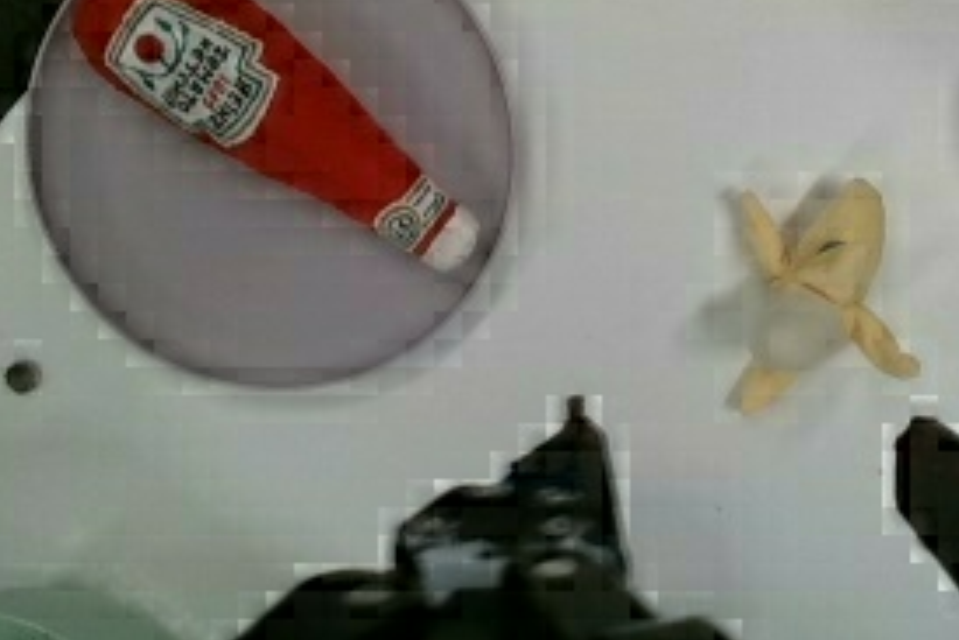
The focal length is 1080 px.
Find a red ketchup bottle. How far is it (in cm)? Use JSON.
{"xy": [180, 36], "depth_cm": 48.3}
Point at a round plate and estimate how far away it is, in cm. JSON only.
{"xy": [229, 274], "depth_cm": 55.8}
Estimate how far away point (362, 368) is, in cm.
55.3
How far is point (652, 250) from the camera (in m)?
0.557
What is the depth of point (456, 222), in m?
0.542
